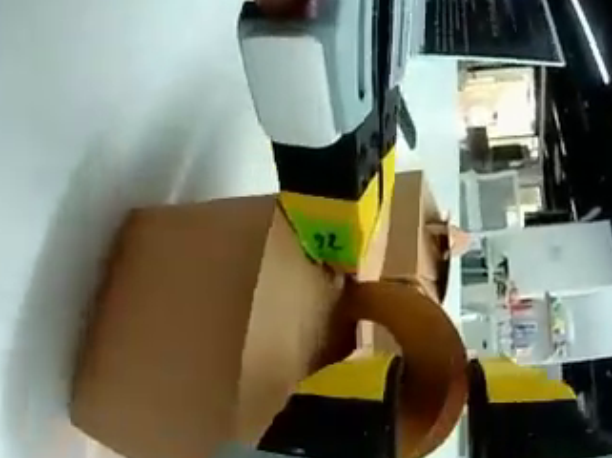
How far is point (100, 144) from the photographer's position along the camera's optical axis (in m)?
0.152

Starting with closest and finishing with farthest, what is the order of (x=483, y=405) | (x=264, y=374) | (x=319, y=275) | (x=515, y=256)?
(x=483, y=405) → (x=264, y=374) → (x=319, y=275) → (x=515, y=256)

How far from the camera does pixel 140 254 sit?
152 mm

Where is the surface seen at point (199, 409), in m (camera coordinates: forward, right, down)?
(0.107, -0.034, 0.052)

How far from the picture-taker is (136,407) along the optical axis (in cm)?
11.9

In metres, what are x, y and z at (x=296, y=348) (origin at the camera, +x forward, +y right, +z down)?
(0.130, -0.005, 0.039)

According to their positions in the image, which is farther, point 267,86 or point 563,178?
point 563,178

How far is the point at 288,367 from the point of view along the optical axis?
125 millimetres

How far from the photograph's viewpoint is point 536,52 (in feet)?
1.629

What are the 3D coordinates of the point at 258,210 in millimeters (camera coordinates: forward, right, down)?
(131, -16, -6)

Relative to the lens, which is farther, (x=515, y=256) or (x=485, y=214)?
(x=515, y=256)

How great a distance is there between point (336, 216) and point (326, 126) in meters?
0.035

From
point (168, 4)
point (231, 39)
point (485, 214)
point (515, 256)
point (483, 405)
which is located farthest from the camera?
point (515, 256)

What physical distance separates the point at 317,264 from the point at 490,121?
527.4 cm

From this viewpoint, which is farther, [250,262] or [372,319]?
[372,319]

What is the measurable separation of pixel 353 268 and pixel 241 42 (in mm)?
87

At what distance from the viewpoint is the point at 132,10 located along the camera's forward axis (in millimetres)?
157

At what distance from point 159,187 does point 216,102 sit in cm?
6.6

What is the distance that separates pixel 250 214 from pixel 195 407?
0.064 metres

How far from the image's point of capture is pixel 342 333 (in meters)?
0.156

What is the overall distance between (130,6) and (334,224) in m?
0.139

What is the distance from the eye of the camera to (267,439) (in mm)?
76

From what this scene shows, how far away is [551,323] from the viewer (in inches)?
131.06
